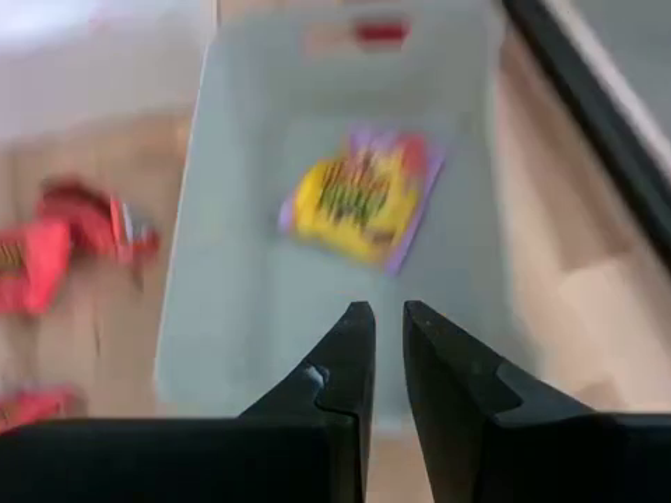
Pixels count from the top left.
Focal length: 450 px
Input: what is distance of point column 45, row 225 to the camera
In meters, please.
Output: 0.263
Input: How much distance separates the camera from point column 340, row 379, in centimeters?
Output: 6.9
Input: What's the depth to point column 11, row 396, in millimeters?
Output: 246
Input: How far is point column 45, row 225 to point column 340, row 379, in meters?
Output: 0.257
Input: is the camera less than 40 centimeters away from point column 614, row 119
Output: yep
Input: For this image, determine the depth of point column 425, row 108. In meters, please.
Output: 0.276
